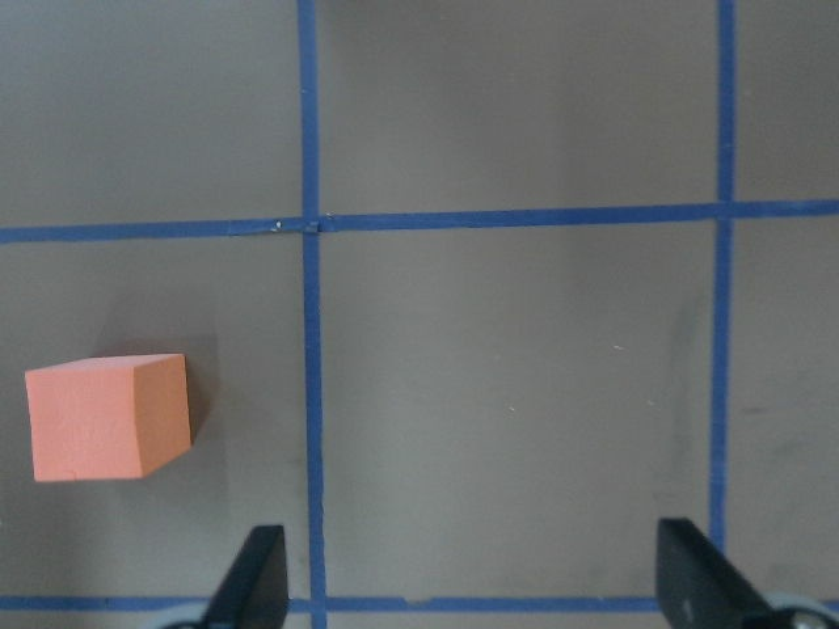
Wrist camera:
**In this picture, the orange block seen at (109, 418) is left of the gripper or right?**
left

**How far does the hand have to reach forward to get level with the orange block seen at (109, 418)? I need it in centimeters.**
15.5 centimeters

